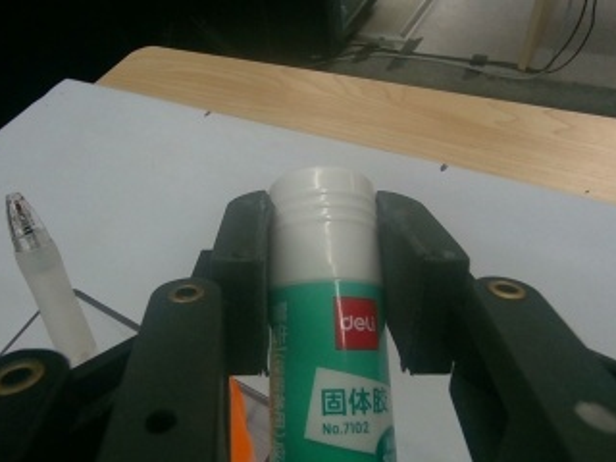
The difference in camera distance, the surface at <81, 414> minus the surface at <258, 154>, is -252 mm.
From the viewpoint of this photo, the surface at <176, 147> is 337 mm away.
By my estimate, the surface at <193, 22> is 1301 mm from the camera.
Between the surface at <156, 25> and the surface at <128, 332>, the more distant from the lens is the surface at <156, 25>.
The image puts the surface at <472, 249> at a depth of 237 mm.
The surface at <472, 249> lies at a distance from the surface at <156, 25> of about 1308 mm.
